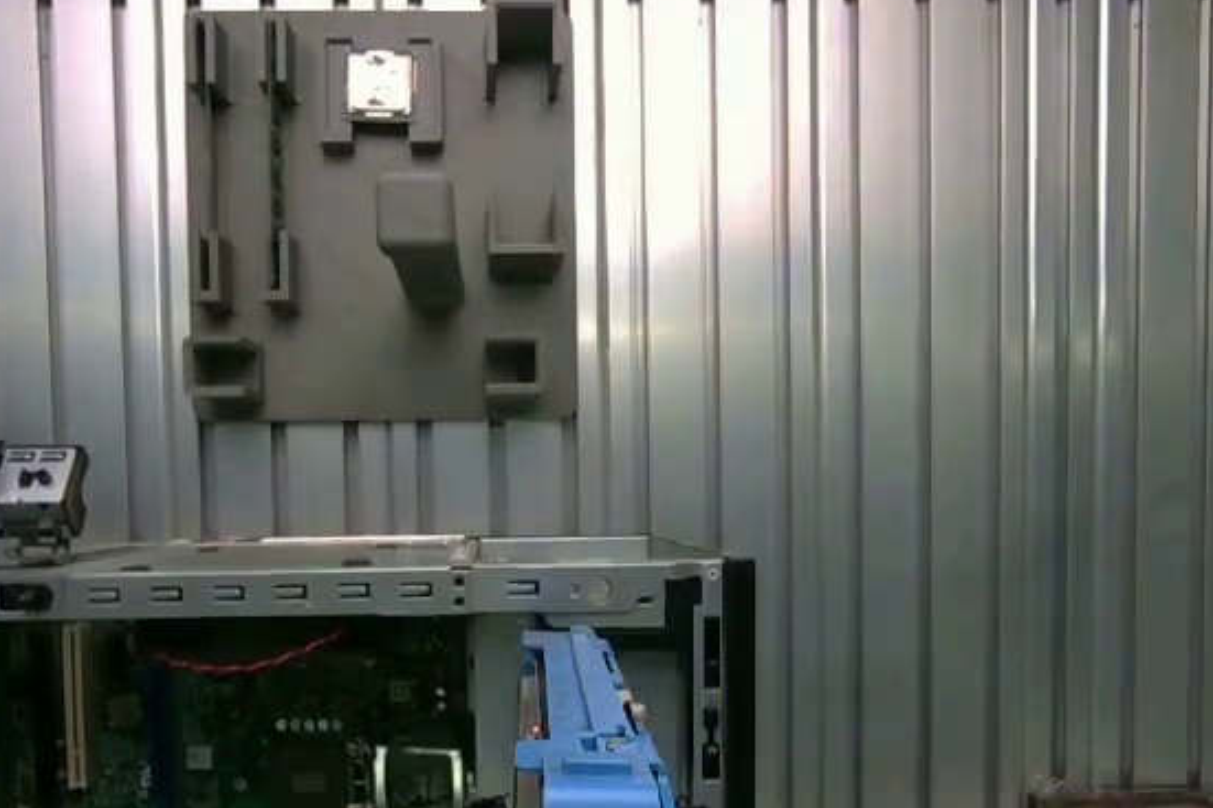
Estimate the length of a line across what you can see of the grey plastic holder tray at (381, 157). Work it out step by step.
Actual span ≈ 20.1 cm
Edge pixels: (190, 209), (573, 209)
Span in pixels = 573 - 190 = 383 px
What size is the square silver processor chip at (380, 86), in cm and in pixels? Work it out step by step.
Actual span ≈ 3.4 cm
Edge pixels: (380, 51), (380, 117)
Span in pixels = 117 - 51 = 66 px
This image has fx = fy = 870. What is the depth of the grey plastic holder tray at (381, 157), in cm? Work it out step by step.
Distance from the camera = focal length × actual span / span in pixels = 870 × 20.1 / 383 = 45.7 cm
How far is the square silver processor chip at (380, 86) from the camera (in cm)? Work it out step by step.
Distance from the camera = focal length × actual span / span in pixels = 870 × 3.4 / 66 = 44.8 cm
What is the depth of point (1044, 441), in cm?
48.4
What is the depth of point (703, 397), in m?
0.48
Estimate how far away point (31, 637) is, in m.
0.46
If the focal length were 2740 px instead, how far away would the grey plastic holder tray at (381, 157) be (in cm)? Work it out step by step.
Distance from the camera = focal length × actual span / span in pixels = 2740 × 20.1 / 383 = 143.8 cm
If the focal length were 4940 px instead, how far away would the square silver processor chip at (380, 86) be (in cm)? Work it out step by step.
Distance from the camera = focal length × actual span / span in pixels = 4940 × 3.4 / 66 = 254.5 cm
